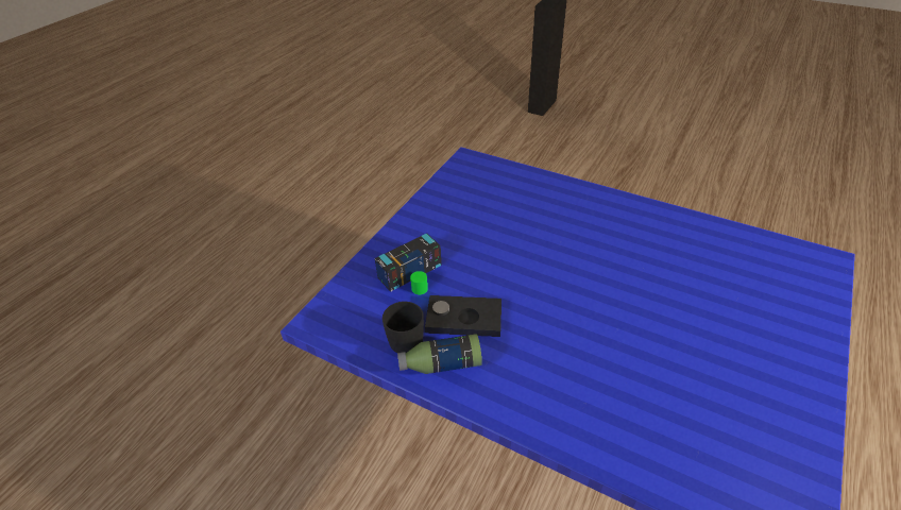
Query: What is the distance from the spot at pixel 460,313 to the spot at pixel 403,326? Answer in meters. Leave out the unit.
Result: 0.109
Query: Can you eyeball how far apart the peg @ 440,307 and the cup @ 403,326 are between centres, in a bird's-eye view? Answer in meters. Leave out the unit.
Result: 0.087
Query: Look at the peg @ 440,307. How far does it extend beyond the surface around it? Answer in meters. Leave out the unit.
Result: 0.007
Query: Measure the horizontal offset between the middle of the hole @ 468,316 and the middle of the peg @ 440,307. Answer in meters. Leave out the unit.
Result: 0.054
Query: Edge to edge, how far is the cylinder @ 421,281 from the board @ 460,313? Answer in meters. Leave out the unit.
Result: 0.024
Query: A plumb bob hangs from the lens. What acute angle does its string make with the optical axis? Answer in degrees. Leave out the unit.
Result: 47
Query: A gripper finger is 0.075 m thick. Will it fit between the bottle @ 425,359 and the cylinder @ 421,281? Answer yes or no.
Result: yes
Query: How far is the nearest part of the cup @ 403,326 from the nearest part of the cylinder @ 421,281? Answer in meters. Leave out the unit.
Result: 0.081
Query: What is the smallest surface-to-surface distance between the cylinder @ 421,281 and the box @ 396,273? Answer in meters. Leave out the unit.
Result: 0.012
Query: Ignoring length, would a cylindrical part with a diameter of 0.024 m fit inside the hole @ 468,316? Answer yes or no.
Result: yes
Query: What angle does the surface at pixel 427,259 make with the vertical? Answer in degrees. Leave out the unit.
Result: 0
